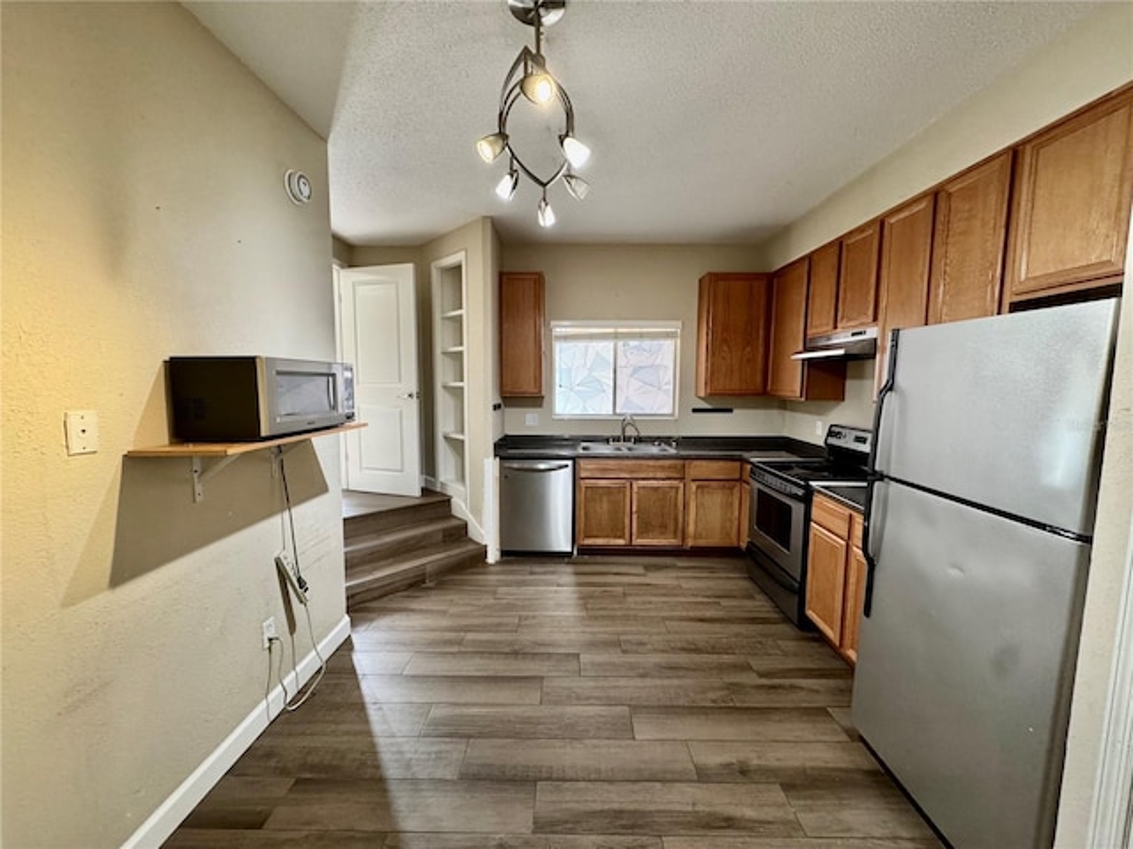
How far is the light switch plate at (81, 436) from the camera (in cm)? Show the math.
Opposite edges: (81, 410), (81, 455)
True span ≈ 12.0 cm
Apparent span = 455 - 410 = 45 px
Focal length ≈ 460 px
Distance from the camera = focal length · true span / apparent span = 460 · 12.0 / 45 = 122.7 cm
